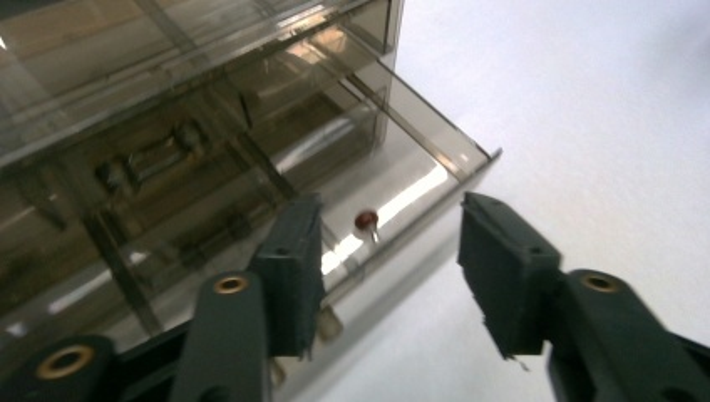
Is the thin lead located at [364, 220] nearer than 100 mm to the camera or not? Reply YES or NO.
NO
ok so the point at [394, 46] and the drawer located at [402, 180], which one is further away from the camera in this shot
drawer located at [402, 180]
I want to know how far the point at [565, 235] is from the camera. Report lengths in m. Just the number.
0.207
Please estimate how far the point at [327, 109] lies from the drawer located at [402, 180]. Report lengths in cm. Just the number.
6.8
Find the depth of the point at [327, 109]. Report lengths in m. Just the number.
0.183
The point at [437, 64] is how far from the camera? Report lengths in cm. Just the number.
28.0
